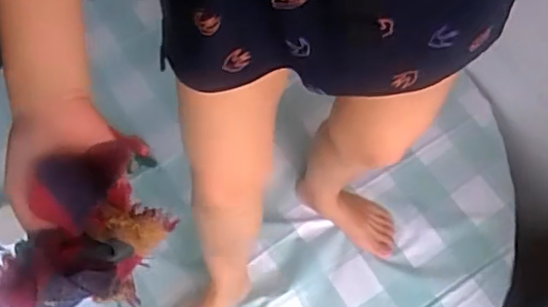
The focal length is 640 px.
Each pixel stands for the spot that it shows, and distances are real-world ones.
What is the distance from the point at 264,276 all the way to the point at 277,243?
0.222ft

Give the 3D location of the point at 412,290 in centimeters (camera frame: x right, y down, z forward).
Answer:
(25.4, 25.1, 116.5)

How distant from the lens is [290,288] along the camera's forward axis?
116.2 cm

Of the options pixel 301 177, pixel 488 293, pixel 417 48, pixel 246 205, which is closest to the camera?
pixel 417 48

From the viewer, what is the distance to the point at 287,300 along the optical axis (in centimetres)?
115.3

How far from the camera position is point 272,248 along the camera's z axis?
3.933ft

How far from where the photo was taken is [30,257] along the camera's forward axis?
1.371 feet

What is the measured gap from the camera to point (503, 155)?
1234 mm

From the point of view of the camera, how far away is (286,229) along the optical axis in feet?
4.000

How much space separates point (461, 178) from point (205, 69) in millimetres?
733

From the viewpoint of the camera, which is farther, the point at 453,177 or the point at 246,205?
the point at 453,177

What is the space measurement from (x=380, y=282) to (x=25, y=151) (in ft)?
2.799

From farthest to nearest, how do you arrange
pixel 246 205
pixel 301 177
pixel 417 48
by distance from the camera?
1. pixel 301 177
2. pixel 246 205
3. pixel 417 48

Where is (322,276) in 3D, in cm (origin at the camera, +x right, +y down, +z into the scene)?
(9.0, 22.9, 118.2)

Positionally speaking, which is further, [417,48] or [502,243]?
[502,243]

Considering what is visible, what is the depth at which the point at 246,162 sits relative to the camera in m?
0.785

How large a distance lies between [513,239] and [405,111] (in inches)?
21.67

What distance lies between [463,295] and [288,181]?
391 millimetres

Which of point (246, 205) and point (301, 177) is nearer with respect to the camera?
point (246, 205)

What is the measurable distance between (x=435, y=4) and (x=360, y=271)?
0.696 m

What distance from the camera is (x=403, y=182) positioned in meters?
1.240

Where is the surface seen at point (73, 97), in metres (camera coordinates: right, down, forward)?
(-0.146, -0.041, 0.462)

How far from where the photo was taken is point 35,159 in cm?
43.9
